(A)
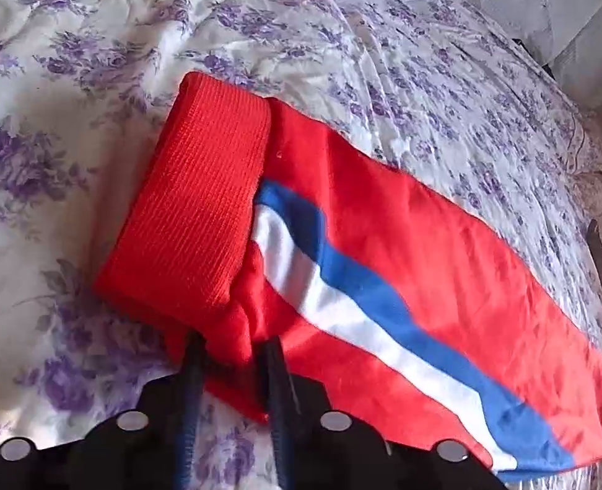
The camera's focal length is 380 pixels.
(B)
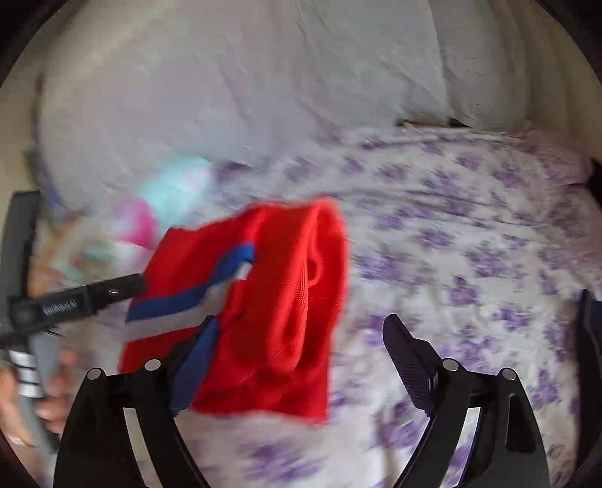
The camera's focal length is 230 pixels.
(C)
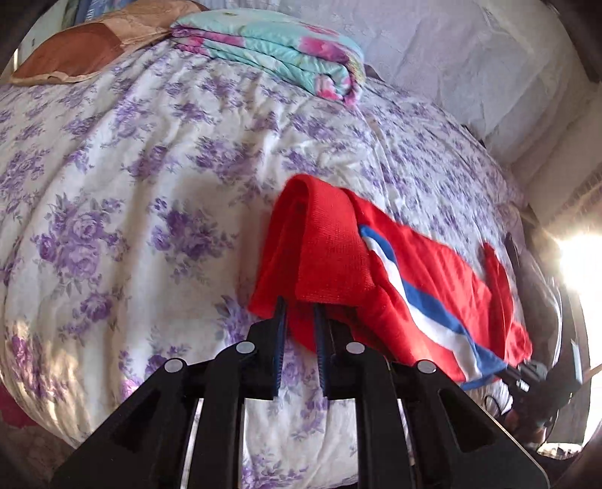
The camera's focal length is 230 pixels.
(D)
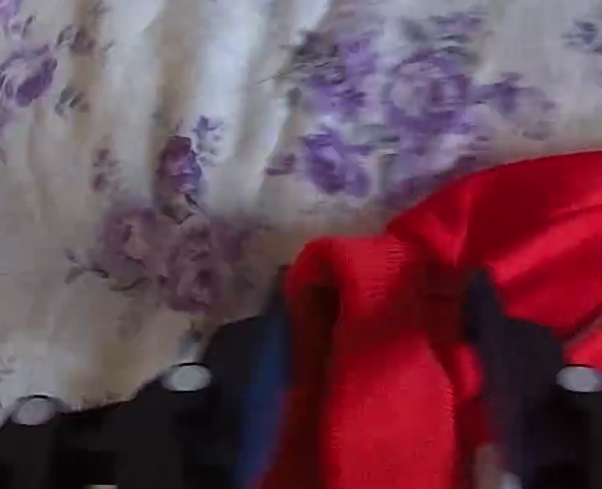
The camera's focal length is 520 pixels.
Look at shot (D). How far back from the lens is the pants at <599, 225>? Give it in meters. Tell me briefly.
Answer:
Around 0.131 m.
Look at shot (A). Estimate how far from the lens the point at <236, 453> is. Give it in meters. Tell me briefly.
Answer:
Somewhere near 0.114 m.
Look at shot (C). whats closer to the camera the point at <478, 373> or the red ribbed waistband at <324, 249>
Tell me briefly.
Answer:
The red ribbed waistband at <324, 249> is closer.
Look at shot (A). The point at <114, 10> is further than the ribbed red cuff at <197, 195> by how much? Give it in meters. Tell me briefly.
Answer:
Looks like 0.101 m.
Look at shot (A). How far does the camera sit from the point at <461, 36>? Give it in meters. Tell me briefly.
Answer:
Estimated at 0.673 m.
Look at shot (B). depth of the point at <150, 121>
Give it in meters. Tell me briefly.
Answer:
About 0.473 m.
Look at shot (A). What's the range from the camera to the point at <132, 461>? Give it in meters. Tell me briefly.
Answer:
Maybe 0.062 m.
